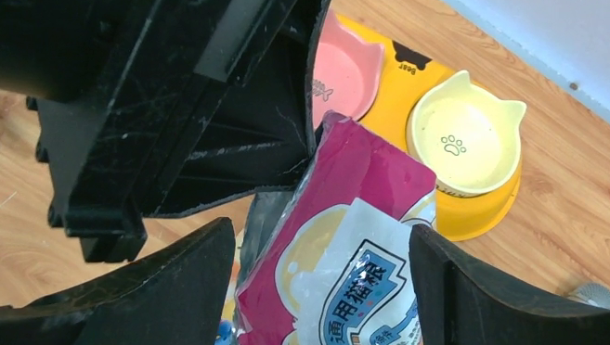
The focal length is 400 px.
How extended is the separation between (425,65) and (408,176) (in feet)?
0.987

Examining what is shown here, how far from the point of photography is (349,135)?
16.8 centimetres

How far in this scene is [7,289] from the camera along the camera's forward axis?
1.250 ft

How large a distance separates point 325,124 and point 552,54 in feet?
1.688

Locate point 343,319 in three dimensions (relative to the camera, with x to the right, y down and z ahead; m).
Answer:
(0.020, 0.075, 0.200)

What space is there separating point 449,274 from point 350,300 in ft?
0.374

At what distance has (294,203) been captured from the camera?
16.4 cm

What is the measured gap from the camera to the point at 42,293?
0.384 metres

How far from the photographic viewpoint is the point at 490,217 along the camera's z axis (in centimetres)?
43.6

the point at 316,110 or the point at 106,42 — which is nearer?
the point at 106,42

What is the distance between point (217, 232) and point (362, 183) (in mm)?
73

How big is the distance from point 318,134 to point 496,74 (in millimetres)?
439

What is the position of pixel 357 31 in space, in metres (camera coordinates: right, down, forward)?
(0.060, -0.157, 0.440)

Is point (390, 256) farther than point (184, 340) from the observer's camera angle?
Yes

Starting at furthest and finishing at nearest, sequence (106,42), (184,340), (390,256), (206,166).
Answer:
1. (390,256)
2. (206,166)
3. (184,340)
4. (106,42)

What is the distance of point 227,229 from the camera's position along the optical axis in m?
0.146

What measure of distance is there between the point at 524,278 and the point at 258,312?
393 millimetres

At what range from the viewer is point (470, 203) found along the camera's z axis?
1.357 feet

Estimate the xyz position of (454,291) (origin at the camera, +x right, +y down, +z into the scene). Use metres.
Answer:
(0.034, 0.027, 0.086)

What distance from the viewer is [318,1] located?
9.1 centimetres

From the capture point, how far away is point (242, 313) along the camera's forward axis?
177 millimetres

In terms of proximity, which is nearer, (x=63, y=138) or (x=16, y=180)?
(x=63, y=138)

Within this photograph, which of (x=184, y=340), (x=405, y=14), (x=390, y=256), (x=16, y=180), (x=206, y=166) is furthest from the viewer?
(x=405, y=14)
